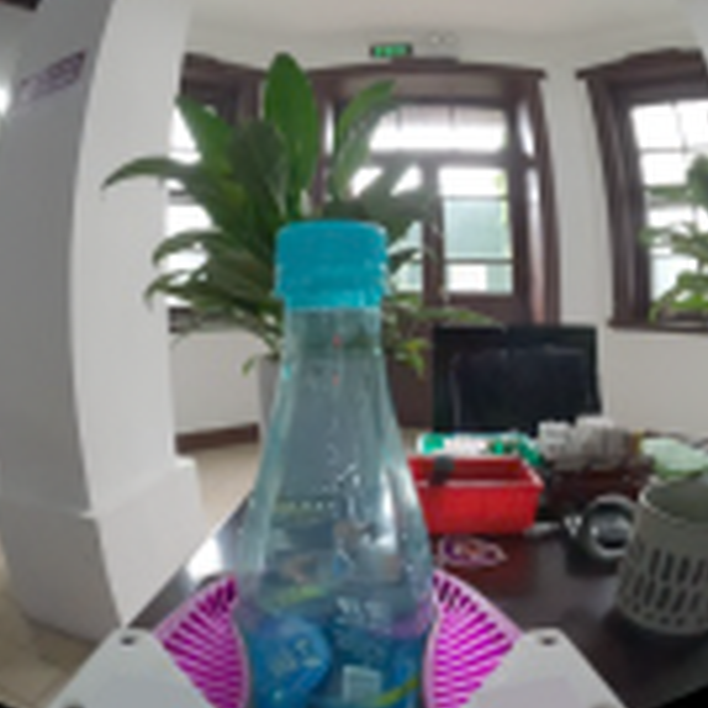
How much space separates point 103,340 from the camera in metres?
1.055

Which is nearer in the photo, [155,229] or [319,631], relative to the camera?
[319,631]

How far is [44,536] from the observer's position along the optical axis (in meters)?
0.973

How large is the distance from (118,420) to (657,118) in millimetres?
3940

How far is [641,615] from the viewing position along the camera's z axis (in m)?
0.219

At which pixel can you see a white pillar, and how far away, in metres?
(103,245), 1.039 metres

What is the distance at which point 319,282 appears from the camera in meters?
0.097

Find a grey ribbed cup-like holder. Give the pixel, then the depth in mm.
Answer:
[689,557], 198 mm

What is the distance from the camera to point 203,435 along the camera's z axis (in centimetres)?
336.3

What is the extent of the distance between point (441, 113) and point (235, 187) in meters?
3.587

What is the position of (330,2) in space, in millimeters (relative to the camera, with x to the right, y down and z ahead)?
(-139, -2571, 2610)

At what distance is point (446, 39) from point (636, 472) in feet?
12.088

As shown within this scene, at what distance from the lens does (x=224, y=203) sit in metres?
0.501

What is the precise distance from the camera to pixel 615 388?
309.4 centimetres

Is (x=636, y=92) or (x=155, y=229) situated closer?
(x=155, y=229)

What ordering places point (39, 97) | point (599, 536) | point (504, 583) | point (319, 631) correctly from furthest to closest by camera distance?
point (39, 97), point (599, 536), point (504, 583), point (319, 631)

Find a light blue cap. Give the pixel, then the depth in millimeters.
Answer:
[335, 266], 97 millimeters

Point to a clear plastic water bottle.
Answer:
(340, 536)

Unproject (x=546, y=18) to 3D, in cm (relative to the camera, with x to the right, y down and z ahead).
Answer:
(146.0, -253.5, 249.2)

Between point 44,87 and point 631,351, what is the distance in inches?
145.98

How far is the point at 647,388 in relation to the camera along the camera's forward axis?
116.99 inches
